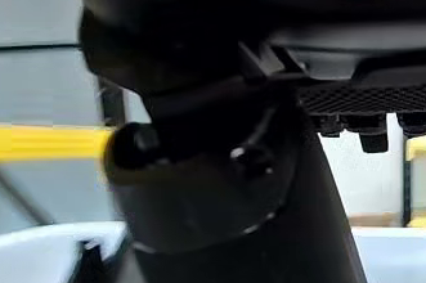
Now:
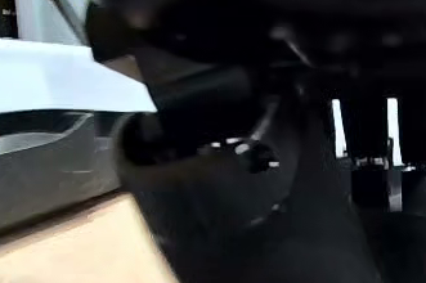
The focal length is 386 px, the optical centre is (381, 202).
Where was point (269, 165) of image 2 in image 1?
on the gripper
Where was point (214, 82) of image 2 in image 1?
on the gripper
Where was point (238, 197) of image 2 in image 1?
on the gripper
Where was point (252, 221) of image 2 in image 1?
on the gripper
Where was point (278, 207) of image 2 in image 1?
on the gripper
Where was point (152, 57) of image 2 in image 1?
on the gripper
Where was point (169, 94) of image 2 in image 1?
on the gripper
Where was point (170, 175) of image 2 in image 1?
on the gripper
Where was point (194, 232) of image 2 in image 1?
on the gripper
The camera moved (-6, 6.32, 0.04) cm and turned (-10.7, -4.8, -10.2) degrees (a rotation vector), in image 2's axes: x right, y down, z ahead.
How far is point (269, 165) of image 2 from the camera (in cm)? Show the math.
In image 1: it moves with the camera, so can't triangulate
Depth by eye ≈ 6.8 cm
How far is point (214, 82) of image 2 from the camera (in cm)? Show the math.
In image 1: it moves with the camera, so can't triangulate
Depth by eye ≈ 6.9 cm
